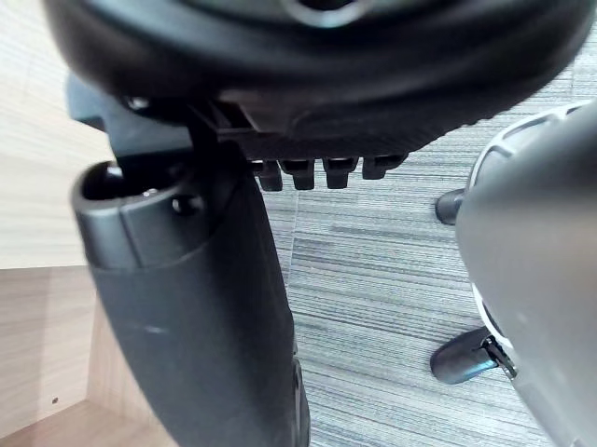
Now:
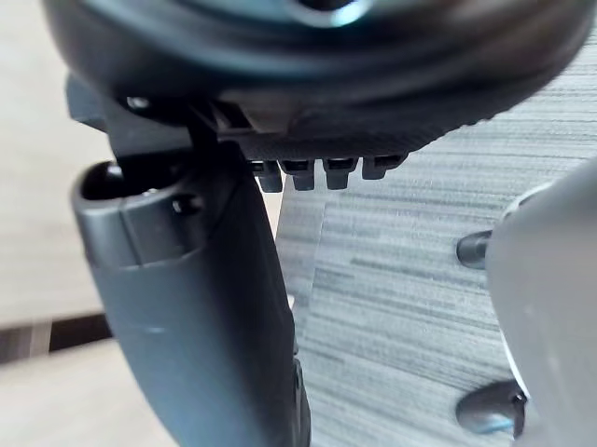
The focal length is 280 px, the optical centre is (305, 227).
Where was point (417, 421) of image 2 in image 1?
[401, 379]
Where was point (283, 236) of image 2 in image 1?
hidden
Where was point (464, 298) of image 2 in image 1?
[443, 255]
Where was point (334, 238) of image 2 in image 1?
[312, 206]
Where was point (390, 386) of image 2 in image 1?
[374, 347]
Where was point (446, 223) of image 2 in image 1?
[422, 183]
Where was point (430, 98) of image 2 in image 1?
on the gripper
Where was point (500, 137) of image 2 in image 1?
hidden
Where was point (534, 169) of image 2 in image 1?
[503, 127]
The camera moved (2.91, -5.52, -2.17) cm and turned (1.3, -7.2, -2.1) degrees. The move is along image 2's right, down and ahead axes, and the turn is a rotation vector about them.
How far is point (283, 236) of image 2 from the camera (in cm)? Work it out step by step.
Same point in image 1: hidden, so can't triangulate
Estimated depth ≈ 68.6 cm
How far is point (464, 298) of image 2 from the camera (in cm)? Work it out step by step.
Same point in image 1: (443, 255)
Lens distortion: small
Without the rotation = (443, 255) rotated by (-1.3, 7.2, 2.1) degrees = (489, 270)
Parallax in y = 270 − 298 = -28 px
Pixels from centre = 270 − 227 = 43 px
Depth = (focal length × move down − pixels from centre × move ahead) ÷ parallax = (280 × (-5.52) − 43 × (-2.17)) ÷ (-28) = (-1545.6 − (-93.31)) ÷ (-28) = -1452.29 ÷ (-28) = 51.9 cm
